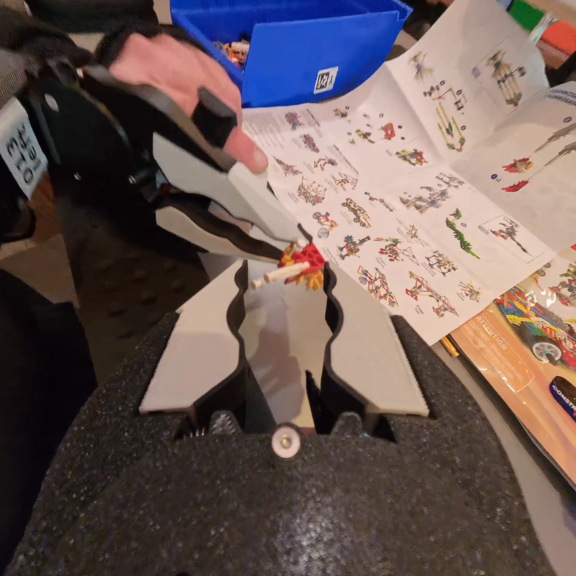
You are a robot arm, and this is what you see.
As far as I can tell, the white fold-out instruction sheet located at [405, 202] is 31.5 cm from the camera.
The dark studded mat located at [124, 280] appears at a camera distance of 20.2 cm.
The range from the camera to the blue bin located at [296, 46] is 30.3 cm.
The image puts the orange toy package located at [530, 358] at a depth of 22.9 cm.
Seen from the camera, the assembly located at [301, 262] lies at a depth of 15.8 cm.
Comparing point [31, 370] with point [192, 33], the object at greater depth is point [192, 33].
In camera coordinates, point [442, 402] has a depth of 6.3 cm.
